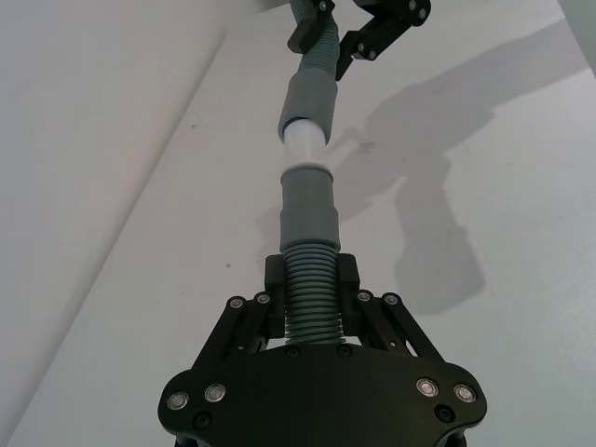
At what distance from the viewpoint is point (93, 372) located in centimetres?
34.1

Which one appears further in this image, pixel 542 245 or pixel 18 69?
pixel 18 69

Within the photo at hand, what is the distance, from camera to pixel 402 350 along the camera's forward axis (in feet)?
0.363

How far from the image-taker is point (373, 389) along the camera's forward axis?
0.088m

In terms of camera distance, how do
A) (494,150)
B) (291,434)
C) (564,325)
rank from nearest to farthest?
1. (291,434)
2. (564,325)
3. (494,150)

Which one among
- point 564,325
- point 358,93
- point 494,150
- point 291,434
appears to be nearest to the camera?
point 291,434

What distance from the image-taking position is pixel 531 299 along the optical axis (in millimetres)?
227

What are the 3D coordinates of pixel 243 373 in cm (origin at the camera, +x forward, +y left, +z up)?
(9.4, 1.4, -4.0)

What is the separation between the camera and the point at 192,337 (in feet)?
1.056

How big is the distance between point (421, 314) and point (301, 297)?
0.449 ft

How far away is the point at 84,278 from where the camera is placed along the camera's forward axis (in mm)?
432

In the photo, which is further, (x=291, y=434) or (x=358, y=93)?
(x=358, y=93)

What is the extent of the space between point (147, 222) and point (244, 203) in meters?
0.138

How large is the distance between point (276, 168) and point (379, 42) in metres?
0.208

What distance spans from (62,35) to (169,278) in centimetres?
31.5

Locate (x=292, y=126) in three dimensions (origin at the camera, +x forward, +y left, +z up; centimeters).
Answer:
(18.5, 0.3, 4.6)

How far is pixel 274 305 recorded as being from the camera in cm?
14.0

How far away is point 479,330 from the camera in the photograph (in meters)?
0.230

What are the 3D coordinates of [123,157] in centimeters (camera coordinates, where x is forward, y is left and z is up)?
(50.0, 24.1, 8.2)

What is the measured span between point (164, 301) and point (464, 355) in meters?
0.271

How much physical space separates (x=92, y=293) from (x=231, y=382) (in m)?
0.385

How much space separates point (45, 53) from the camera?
40.5 centimetres
